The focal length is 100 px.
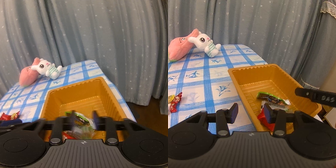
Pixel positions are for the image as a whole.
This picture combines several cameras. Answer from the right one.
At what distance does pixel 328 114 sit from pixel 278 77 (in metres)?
1.199

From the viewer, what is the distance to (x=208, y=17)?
0.514 metres

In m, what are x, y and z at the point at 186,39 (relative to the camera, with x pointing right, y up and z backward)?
(-0.357, 0.238, -0.393)

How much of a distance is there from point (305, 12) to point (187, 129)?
1.199 meters

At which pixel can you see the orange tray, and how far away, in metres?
(280, 72), 0.370 metres

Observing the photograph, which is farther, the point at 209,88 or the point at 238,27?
the point at 238,27

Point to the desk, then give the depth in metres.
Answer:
(193, 84), 0.316 metres

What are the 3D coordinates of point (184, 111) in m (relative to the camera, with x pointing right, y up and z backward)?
(-0.197, -0.081, -0.226)

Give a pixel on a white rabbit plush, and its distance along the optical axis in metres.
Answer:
(206,44), 0.429 metres

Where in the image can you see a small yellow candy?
(170, 98)

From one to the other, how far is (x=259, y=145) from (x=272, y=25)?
38.82 inches

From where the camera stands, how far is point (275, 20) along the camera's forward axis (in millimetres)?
786

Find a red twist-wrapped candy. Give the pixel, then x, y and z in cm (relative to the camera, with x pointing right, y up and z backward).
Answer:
(176, 102), at (-23.2, -5.7, -22.4)

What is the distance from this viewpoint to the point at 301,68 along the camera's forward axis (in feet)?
4.198

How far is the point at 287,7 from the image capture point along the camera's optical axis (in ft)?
2.273

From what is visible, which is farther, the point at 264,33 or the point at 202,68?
the point at 264,33

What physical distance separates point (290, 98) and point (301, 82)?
102.8cm

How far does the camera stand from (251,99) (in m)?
0.310

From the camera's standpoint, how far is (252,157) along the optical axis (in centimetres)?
4.0

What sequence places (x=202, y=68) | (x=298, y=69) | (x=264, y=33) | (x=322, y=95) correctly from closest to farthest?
(x=322, y=95) → (x=202, y=68) → (x=264, y=33) → (x=298, y=69)

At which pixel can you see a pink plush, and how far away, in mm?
(181,47), 380 mm

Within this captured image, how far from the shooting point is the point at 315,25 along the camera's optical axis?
2.802ft

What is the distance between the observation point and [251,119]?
0.627ft
